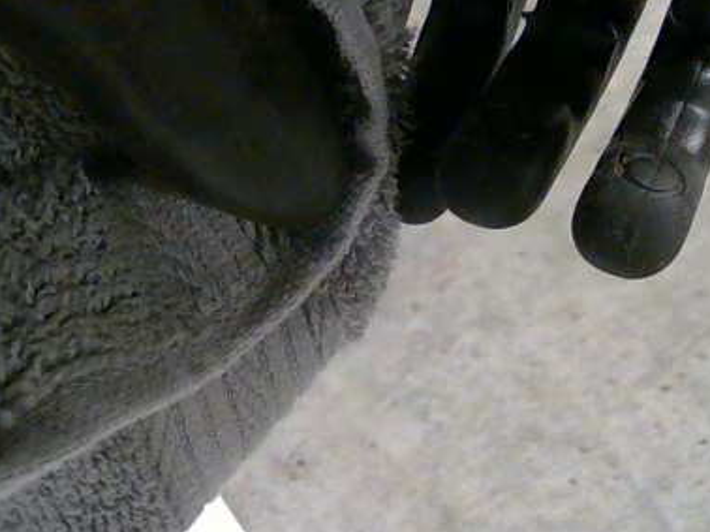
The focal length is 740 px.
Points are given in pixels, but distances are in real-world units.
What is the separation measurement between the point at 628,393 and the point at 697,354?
6.4 centimetres

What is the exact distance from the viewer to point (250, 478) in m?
0.66

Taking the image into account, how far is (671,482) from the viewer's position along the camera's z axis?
58.4 centimetres

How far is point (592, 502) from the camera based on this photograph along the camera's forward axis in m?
0.60

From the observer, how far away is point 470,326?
24.68 inches

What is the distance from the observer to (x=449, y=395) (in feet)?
2.06

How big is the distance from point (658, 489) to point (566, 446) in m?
0.08

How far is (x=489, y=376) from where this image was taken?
24.46 inches

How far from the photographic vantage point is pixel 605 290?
0.60m

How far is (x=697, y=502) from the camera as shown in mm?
579

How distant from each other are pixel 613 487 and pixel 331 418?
0.24m

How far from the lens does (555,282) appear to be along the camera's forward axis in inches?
24.14

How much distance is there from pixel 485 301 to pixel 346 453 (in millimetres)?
179

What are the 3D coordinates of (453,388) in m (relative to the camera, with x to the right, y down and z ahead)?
(0.085, 0.104, 0.627)

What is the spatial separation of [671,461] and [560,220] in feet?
0.71

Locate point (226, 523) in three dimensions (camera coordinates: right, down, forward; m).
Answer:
(-0.111, 0.222, 0.642)

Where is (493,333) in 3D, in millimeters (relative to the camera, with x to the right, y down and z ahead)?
(117, 57, 622)
